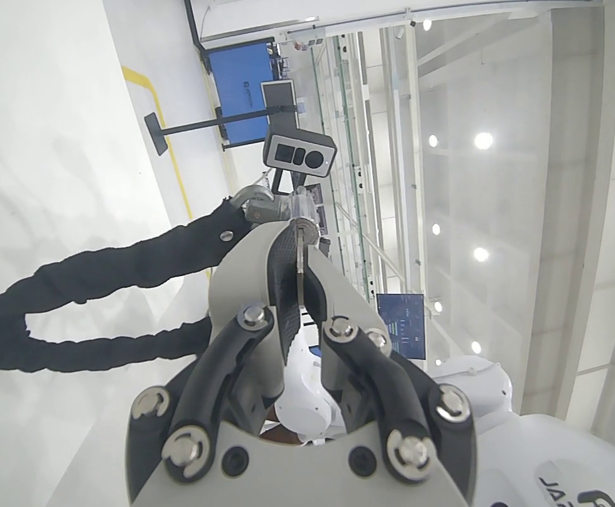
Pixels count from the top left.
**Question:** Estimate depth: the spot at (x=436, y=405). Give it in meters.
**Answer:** Approximately 0.073 m.

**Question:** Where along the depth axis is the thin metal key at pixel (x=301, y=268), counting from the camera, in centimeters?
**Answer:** Around 12.1 cm.

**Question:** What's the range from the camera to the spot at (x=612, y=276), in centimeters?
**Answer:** It's roughly 314.5 cm from the lens.

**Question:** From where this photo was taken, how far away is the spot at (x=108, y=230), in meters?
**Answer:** It's roughly 0.404 m from the lens.

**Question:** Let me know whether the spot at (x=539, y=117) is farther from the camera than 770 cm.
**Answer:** nope

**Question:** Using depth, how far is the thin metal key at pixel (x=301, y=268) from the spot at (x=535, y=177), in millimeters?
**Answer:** 4411 mm

